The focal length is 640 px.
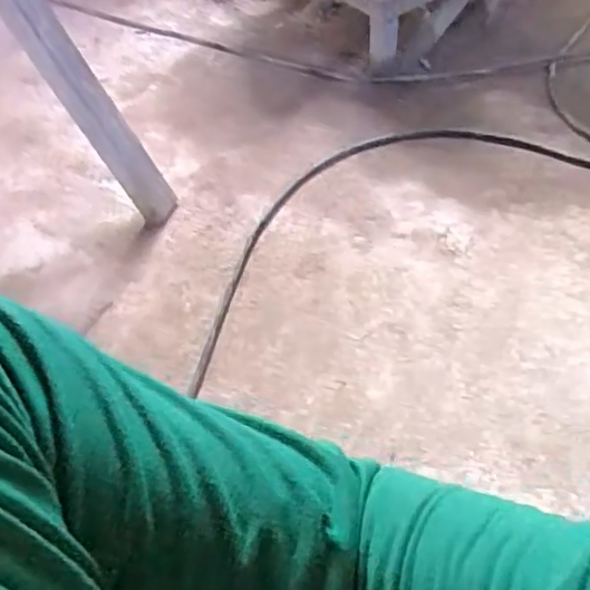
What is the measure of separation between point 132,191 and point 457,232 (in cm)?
65.3

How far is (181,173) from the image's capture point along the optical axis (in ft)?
4.699

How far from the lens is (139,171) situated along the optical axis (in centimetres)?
125.8

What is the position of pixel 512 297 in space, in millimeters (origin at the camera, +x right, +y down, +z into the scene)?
(377, 1, 1131)

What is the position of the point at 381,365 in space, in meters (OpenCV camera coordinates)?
(0.141, 0.111, 1.066)

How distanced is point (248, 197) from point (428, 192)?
1.254 ft

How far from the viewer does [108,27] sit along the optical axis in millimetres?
1914

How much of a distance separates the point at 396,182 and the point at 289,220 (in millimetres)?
252

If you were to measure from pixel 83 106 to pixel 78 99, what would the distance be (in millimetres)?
14

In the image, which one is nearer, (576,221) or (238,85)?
(576,221)

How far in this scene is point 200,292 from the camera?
1.201m

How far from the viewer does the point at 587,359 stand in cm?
102.3

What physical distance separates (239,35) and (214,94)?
30.9cm

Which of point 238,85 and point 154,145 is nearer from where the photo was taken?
point 154,145

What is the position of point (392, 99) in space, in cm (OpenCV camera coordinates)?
(25.2, -50.8, 162.6)

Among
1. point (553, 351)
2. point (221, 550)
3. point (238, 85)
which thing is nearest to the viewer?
point (221, 550)

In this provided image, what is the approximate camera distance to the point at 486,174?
4.530 feet

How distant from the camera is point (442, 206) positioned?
51.14 inches

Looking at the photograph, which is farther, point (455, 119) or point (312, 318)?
point (455, 119)

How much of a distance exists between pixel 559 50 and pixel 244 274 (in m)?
1.028

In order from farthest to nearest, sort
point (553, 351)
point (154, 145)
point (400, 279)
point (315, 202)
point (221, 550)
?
1. point (154, 145)
2. point (315, 202)
3. point (400, 279)
4. point (553, 351)
5. point (221, 550)

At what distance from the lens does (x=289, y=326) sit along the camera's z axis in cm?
112.6

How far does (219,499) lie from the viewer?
0.260 m
